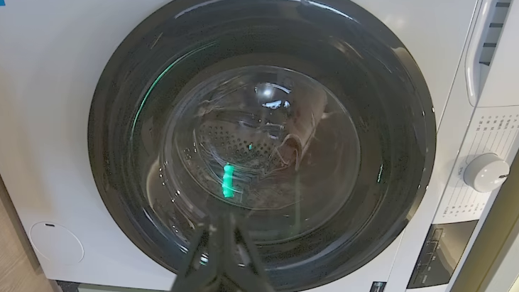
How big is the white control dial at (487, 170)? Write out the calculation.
True size ≈ 5.6 cm
Edges: (473, 188), (498, 156)
Size in the image = √((498 - 473)² + (188 - 156)²) = 41 px
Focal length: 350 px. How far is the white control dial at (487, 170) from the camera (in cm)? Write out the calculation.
Depth = focal length × true size / size in the image = 350 × 5.6 / 41 = 47.8 cm
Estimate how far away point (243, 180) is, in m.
0.56
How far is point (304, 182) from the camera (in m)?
0.54
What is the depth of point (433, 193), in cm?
52.2
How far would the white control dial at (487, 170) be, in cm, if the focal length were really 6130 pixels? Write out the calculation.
Depth = focal length × true size / size in the image = 6130 × 5.6 / 41 = 837.3 cm
